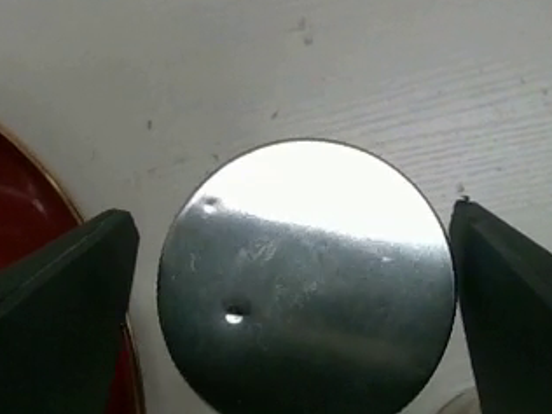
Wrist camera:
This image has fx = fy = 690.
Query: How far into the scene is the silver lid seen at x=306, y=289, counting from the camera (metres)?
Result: 0.131 m
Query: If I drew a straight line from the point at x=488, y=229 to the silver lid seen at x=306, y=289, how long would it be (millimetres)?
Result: 35 mm
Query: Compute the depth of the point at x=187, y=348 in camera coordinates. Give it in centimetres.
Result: 13.2 cm
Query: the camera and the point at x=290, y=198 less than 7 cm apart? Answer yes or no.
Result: no
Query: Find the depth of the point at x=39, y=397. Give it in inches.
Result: 4.1 in
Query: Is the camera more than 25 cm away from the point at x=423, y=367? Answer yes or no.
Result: no
